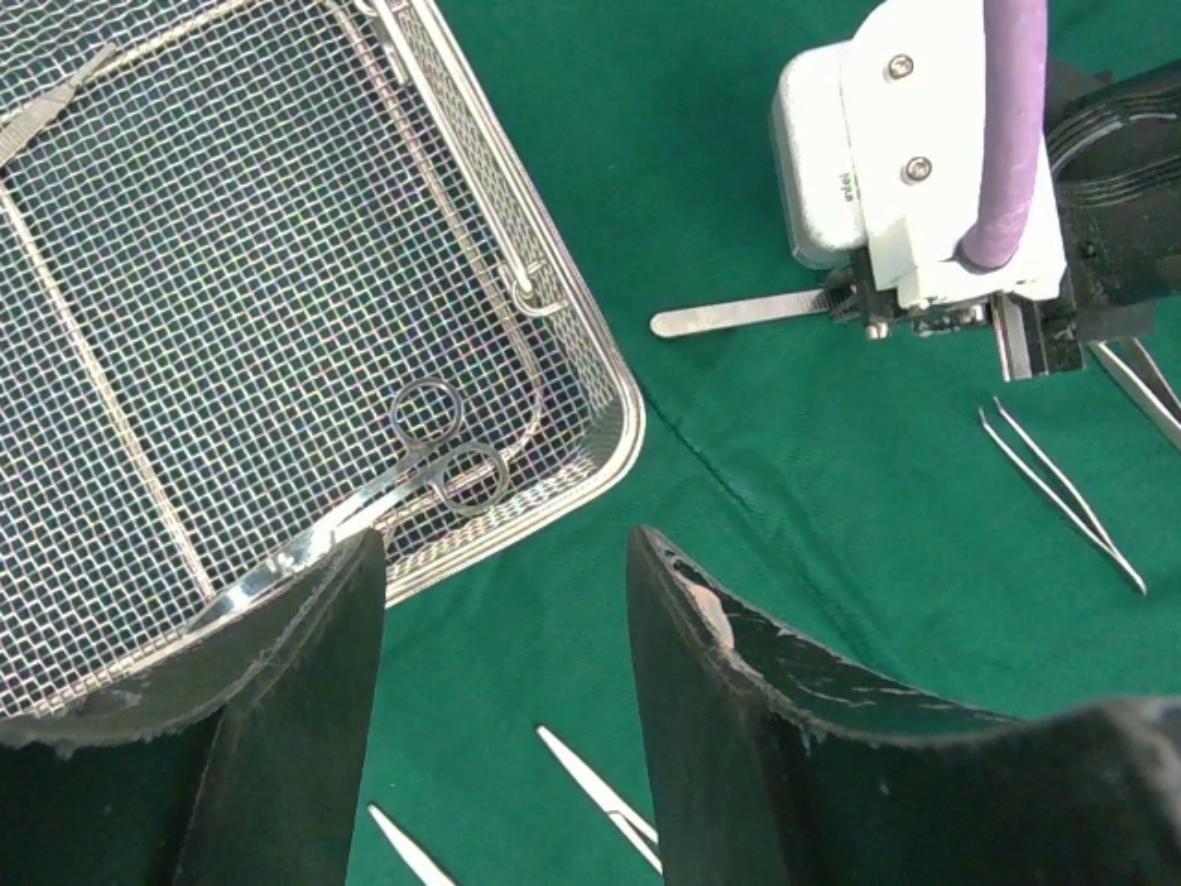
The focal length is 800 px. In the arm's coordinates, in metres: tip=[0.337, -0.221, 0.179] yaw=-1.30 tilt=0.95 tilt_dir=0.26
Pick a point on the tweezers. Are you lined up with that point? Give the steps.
Tweezers: at (1078, 512)
Where the gripper would land, going straight down: (502, 526)
Gap right in the picture ≈ 0.236 m
Gap up in the picture ≈ 0.002 m
Picture right, in the arm's axes = (cos(yaw), sin(yaw)) = (cos(-1.30), sin(-1.30)) = (0.267, -0.964)
Picture up, in the arm's axes = (-sin(yaw), cos(yaw)) = (0.964, 0.267)
Move = gap right * picture right + gap up * picture up = 0.236 * (0.267, -0.964) + 0.002 * (0.964, 0.267) = (0.065, -0.227) m
Goal = tip + move = (0.337, -0.221) + (0.065, -0.227) = (0.402, -0.448) m
Distance to move = sqrt(0.065^2 + (-0.227)^2) = 0.236 m
Lined up (within 0.02 m)? 0.236 >= 0.02, so no
